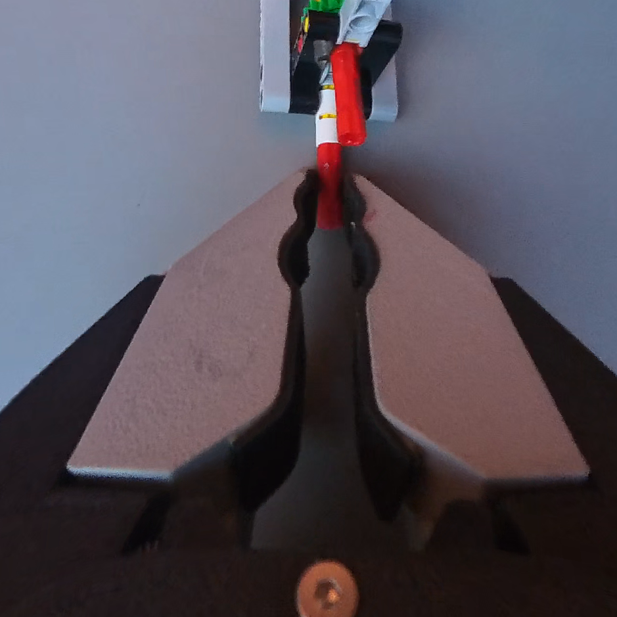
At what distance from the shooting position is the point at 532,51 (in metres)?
0.165

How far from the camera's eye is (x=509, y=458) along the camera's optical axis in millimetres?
69

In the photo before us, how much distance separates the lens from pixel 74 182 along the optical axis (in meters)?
0.141

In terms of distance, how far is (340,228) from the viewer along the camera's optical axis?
0.151 meters

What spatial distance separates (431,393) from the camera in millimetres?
76

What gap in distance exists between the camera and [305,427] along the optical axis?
0.475ft

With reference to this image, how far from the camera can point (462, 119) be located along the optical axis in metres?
0.159

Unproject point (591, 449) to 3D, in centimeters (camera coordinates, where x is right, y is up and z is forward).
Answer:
(3.6, -1.7, 6.9)

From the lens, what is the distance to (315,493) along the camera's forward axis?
0.144 metres

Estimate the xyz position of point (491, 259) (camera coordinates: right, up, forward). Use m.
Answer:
(0.055, 0.016, 0.156)

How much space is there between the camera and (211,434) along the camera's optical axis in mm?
73

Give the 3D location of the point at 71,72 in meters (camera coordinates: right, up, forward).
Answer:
(-0.066, 0.067, 0.143)
